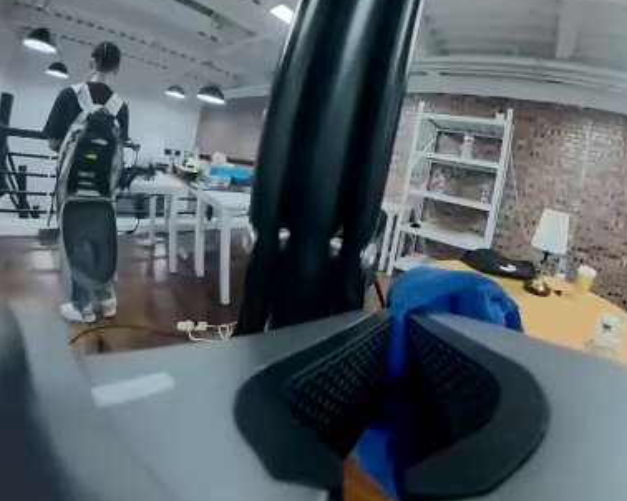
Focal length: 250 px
What's the distance from my viewpoint to point (x=214, y=181) (m)? Digits only.
Answer: 2.4
dist point (x=619, y=239) to point (x=549, y=314) (m)? Digits only.
Answer: 2.4
If I'm looking through this camera, how far away is point (x=622, y=286) (m)? Digits only.
Answer: 1.4
Depth-wise, point (x=549, y=314) or point (x=505, y=7): which comes first?
Answer: point (x=549, y=314)
